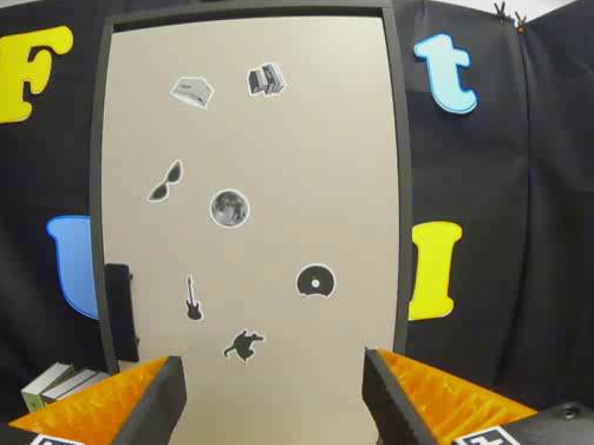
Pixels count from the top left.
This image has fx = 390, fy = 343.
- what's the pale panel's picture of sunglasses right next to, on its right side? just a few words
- a round moon picture
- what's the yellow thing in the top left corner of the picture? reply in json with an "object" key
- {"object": "letter f"}
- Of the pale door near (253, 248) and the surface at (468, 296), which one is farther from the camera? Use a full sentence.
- Out of the surface at (468, 296) and the pale door near (253, 248), the one further from the camera is the surface at (468, 296).
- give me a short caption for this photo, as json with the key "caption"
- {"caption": "a pale panel with small cutout pictures, flanked by yellow and blue letters on black fabric"}
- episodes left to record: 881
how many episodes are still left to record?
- there are 881 episodes left to record.
